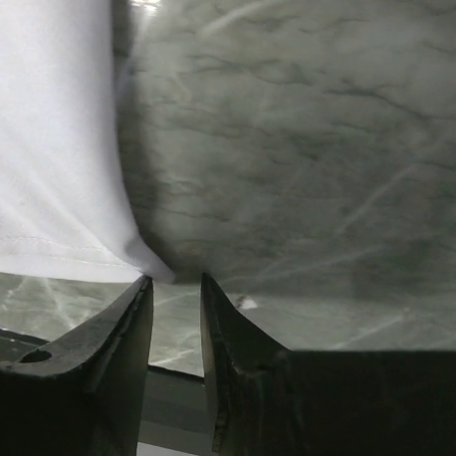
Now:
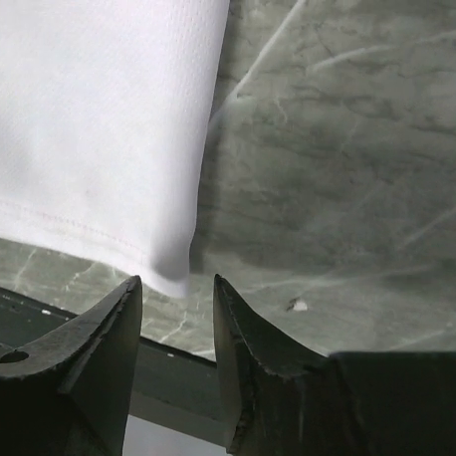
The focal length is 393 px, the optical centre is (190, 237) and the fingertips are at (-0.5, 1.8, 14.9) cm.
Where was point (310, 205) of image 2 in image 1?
[235, 192]
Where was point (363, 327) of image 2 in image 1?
[319, 320]
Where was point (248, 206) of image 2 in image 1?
[169, 200]
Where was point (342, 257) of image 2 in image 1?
[282, 247]
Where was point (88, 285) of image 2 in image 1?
[24, 302]
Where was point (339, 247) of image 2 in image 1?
[276, 236]
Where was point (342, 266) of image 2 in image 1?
[283, 257]
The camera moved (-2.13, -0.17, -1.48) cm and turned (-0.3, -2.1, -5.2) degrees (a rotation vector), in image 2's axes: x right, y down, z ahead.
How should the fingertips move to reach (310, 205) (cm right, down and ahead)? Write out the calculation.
Match in image 1: (235, 192)
Lens distortion: small
Without the rotation = (235, 192) rotated by (0.3, 2.1, 5.2) degrees = (254, 195)
Disparity in x = 254 - 310 = -56 px
Pixels from centre = 254 - 190 = 64 px
Depth = (focal length × move right - pixels from centre × move ahead) / disparity = (393 × (-2.13) - 64 × (-1.48)) / (-56) = (-837.09 - (-94.72)) / (-56) = -742.37 / (-56) = 13.3 cm
Right of the camera = (x - centre x) × depth / focal length = (310 - 190) × 13.3 / 393 = 4.1 cm
Down from the camera = (y - centre y) × depth / focal length = (205 - 237) × 13.3 / 393 = -1.1 cm
From the fingertips = (right, down, depth) - fingertips = (4.1, -1.1, 13.3) - (-0.5, 1.8, 14.9) = (4.6, -2.9, -1.6) cm
Would closing now pinch that exact spot? no
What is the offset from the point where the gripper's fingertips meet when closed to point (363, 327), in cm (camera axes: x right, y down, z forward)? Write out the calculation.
Match in image 1: (319, 320)
Lens distortion: small
Without the rotation = (319, 320) rotated by (0.3, 2.1, 5.2) degrees = (327, 331)
Disparity in x = 327 - 363 = -36 px
Pixels from centre = 327 - 190 = 137 px
Depth = (focal length × move right - pixels from centre × move ahead) / disparity = (393 × (-2.13) - 137 × (-1.48)) / (-36) = (-837.09 - (-202.76)) / (-36) = -634.33 / (-36) = 17.6 cm
Right of the camera = (x - centre x) × depth / focal length = (363 - 190) × 17.6 / 393 = 7.7 cm
Down from the camera = (y - centre y) × depth / focal length = (327 - 237) × 17.6 / 393 = 4.0 cm
From the fingertips = (right, down, depth) - fingertips = (7.7, 4.0, 17.6) - (-0.5, 1.8, 14.9) = (8.2, 2.2, 2.7) cm
Would closing now pinch that exact spot? no
